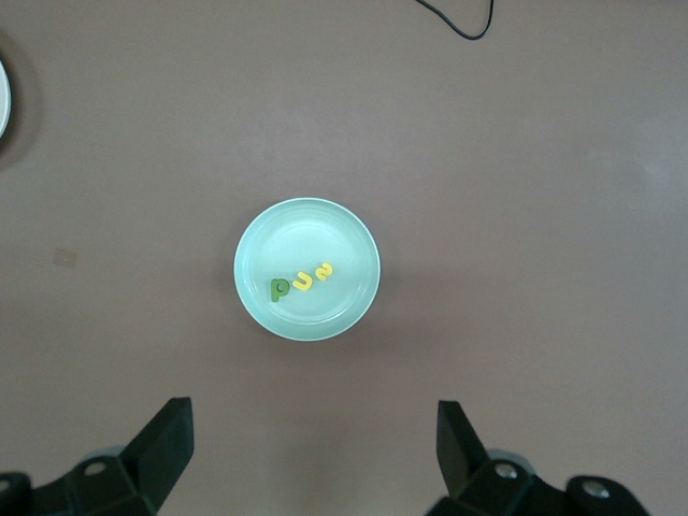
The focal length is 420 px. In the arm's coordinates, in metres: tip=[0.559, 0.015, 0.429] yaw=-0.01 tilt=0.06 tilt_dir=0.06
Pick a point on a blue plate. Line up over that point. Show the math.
Blue plate: pixel (306, 260)
Where the gripper would land: (318, 268)
Gap right in the image ≈ -0.016 m
Gap up in the image ≈ 0.011 m
Image right, in the arm's axes = (cos(yaw), sin(yaw)) = (cos(-0.01), sin(-0.01)) = (1.000, -0.010)
Image up, in the arm's axes = (-sin(yaw), cos(yaw)) = (0.010, 1.000)
Move = gap right × image right + gap up × image up = -0.016 × (1.000, -0.010) + 0.011 × (0.010, 1.000) = (-0.016, 0.011) m
Goal = tip + move = (0.559, 0.015) + (-0.016, 0.011) = (0.543, 0.026) m
Distance to move = √((-0.016)² + 0.011²) = 0.019 m
Lined up before moving (within 0.02 m)? 0.019 < 0.02, so yes
